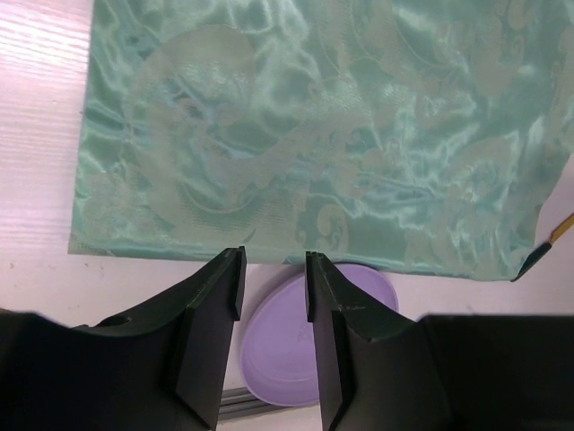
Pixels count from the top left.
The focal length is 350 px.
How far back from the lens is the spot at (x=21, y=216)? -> approximately 0.26m
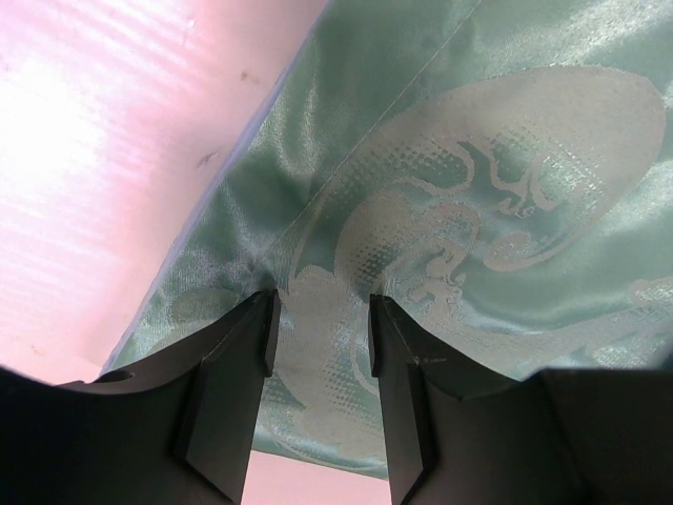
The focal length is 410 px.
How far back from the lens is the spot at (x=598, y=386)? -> approximately 0.03m
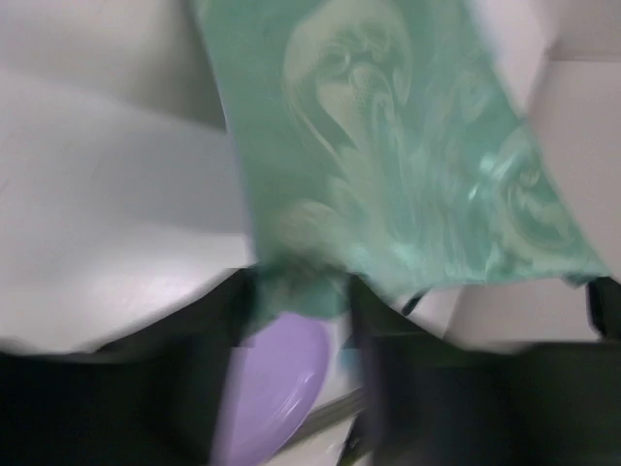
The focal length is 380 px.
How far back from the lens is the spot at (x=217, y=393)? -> approximately 0.11m
